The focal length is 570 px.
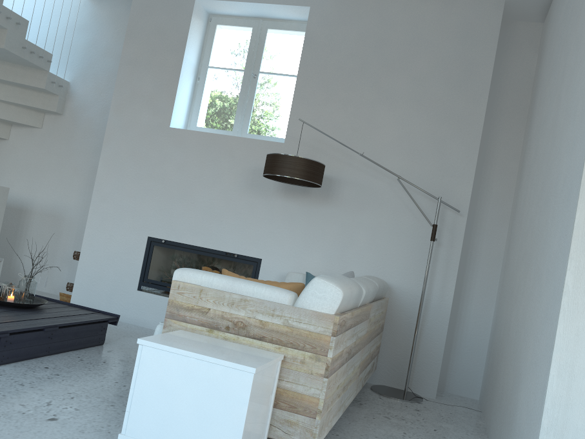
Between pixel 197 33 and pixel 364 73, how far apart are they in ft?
5.67

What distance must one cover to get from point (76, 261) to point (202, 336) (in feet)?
12.9

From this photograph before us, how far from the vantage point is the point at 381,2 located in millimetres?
4861

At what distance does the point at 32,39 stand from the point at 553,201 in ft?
19.3

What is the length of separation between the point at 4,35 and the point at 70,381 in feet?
12.0

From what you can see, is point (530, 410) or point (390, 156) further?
point (390, 156)

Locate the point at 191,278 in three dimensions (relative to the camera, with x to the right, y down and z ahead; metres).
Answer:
(-0.47, 0.28, 2.67)

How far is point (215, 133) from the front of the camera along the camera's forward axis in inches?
216

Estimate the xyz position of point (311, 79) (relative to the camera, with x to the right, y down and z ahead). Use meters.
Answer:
(0.17, -1.21, 4.96)

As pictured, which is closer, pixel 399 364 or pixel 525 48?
pixel 399 364

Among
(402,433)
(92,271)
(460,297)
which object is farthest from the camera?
(92,271)

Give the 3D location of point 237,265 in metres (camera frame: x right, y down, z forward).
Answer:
(-0.48, 0.40, 4.99)

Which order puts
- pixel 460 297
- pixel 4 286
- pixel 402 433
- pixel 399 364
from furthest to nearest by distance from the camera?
pixel 460 297 > pixel 399 364 > pixel 4 286 > pixel 402 433

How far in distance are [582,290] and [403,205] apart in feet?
8.38

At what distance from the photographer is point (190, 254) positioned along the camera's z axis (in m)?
5.12

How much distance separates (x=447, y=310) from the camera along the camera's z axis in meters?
4.48

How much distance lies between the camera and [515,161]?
15.8ft

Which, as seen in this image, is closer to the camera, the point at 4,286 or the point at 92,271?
the point at 4,286

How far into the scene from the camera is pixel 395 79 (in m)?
4.77

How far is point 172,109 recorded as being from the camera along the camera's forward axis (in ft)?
17.3

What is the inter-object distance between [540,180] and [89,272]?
13.0 ft

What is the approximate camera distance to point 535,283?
283 centimetres

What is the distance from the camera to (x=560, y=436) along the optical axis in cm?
210
